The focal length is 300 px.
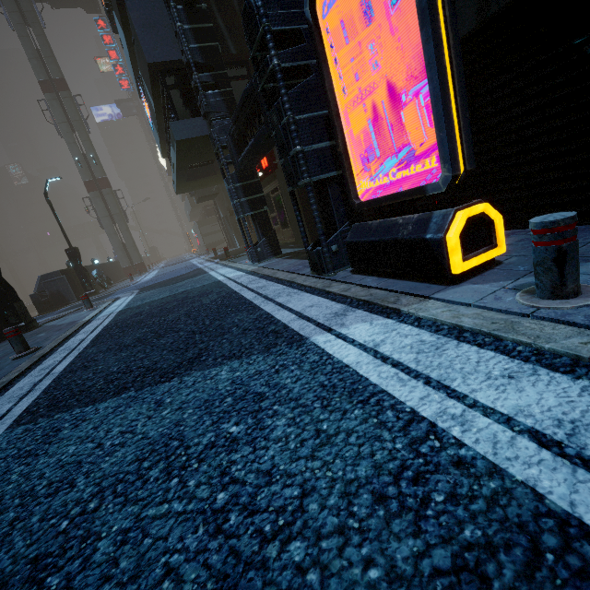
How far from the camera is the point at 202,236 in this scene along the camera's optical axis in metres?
33.2

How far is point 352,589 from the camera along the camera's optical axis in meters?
0.88

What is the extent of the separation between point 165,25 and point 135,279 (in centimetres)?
1708

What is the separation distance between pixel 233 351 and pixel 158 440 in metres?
1.14

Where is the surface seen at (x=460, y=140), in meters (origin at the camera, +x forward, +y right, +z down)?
(2.59, 1.45, -1.36)

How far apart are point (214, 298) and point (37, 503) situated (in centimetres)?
442

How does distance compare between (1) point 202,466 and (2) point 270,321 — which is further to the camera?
(2) point 270,321

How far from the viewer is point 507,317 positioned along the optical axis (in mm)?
2020

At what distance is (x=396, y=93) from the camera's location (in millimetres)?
4949

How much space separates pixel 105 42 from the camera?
36688 mm

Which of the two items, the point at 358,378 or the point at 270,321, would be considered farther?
the point at 270,321

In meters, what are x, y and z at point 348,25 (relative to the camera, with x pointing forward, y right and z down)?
(5.21, 0.95, -4.77)

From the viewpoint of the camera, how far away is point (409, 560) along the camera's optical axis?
2.97 ft

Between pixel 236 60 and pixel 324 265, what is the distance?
8535 mm

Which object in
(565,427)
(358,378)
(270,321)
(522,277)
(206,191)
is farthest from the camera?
(206,191)

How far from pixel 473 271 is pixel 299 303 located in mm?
1974

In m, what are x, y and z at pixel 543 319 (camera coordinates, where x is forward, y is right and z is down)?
(1.86, 1.57, 0.15)

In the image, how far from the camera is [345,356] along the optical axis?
7.23 feet

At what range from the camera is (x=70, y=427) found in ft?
7.88

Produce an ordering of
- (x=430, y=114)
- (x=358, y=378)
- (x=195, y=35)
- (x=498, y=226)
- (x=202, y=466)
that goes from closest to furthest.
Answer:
(x=202, y=466), (x=358, y=378), (x=498, y=226), (x=430, y=114), (x=195, y=35)

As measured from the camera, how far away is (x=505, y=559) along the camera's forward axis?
0.84 metres

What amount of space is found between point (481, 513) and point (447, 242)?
86.6 inches

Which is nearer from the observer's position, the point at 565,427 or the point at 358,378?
the point at 565,427
